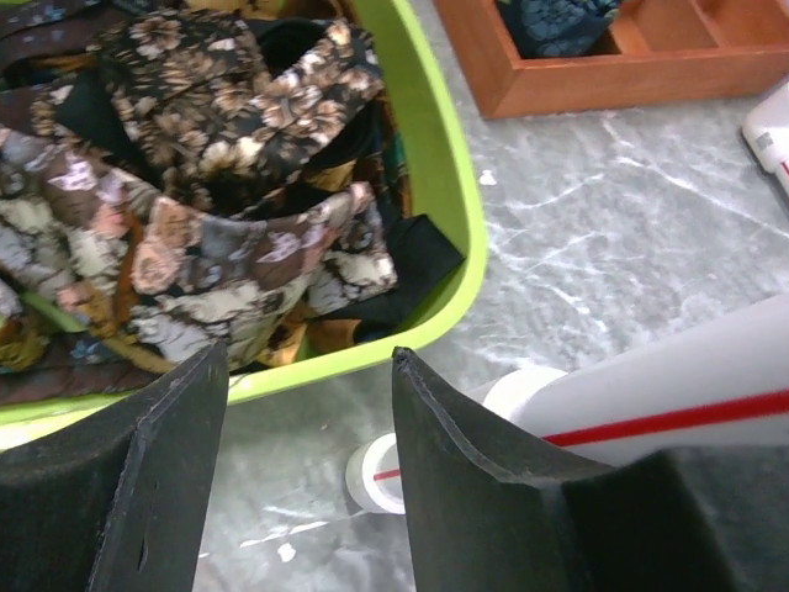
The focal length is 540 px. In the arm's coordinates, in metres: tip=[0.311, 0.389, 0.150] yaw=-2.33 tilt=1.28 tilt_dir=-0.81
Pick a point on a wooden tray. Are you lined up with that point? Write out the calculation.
Wooden tray: pixel (686, 49)
Spot straight below the gripper: (272, 436)
Gap right in the image: about 0.295 m
Gap up in the image: about 0.287 m
Image right, in the arm's axes = (cos(yaw), sin(yaw)) = (cos(-2.33), sin(-2.33)) = (-0.688, -0.725)
Image up, in the arm's axes = (-sin(yaw), cos(yaw)) = (0.725, -0.688)
Move = gap right * image right + gap up * image up = 0.295 * (-0.688, -0.725) + 0.287 * (0.725, -0.688) = (0.005, -0.411) m
Target = tip + move = (0.311, 0.389) + (0.005, -0.411) = (0.316, -0.022) m
Length of the move = sqrt(0.005^2 + (-0.411)^2) = 0.411 m
Lined up (within 0.02 m)? 0.411 >= 0.02, so no
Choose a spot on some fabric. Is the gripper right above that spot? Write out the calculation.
Fabric: pixel (174, 278)
Spot straight below the gripper: (272, 436)
Gap right in the image: about -0.045 m
Gap up in the image: about 0.041 m
Image right, in the arm's axes = (cos(yaw), sin(yaw)) = (cos(-2.33), sin(-2.33)) = (-0.688, -0.725)
Image up, in the arm's axes = (-sin(yaw), cos(yaw)) = (0.725, -0.688)
Move = gap right * image right + gap up * image up = -0.045 * (-0.688, -0.725) + 0.041 * (0.725, -0.688) = (0.061, 0.004) m
Target = tip + move = (0.311, 0.389) + (0.061, 0.004) = (0.372, 0.393) m
Length of the move = sqrt(0.061^2 + 0.004^2) = 0.061 m
Lined up (within 0.02 m)? 0.061 >= 0.02, so no
